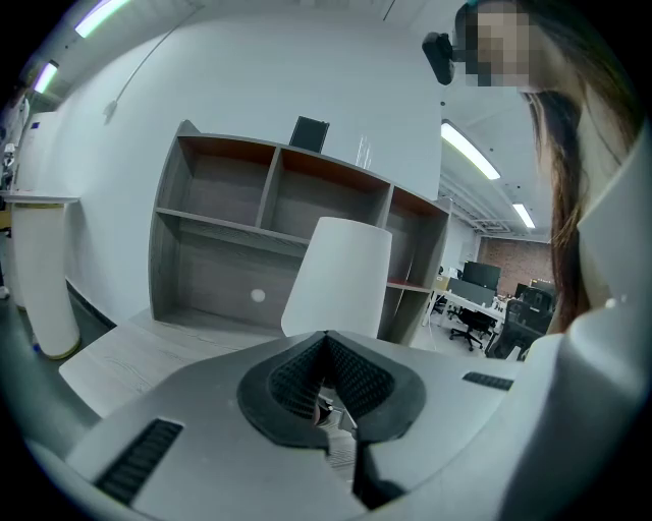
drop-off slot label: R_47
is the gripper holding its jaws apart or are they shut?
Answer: open, at least partly
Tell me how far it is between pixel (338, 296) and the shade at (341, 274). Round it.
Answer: 1 inch
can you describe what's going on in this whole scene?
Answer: it's an indoor office or lab space seen through a fisheye lens, with a grey wooden shelf unit on a desk against a white wall and a white tapered object in front of it. a person with long hair stands at the right, and behind them are office chairs, desks and monitors. the pale body and black jaws of a gripper fill the bottom of the view.
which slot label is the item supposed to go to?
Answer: R_47
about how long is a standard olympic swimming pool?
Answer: an olympic swimming pool is 50 meters long.
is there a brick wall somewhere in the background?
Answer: yes, there is
